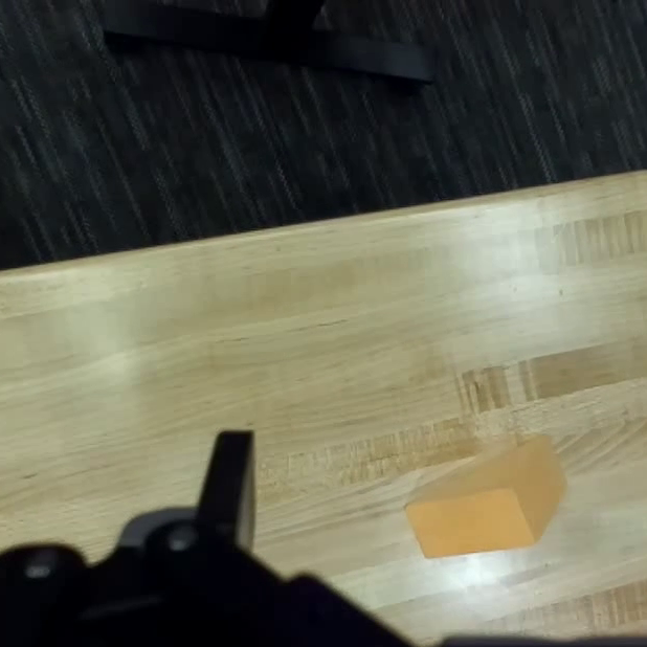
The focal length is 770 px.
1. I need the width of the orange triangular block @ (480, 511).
About 59 mm, judging by the image.
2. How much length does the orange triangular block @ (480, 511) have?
101 mm, roughly.
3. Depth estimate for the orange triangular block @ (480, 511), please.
Looks like 456 mm.
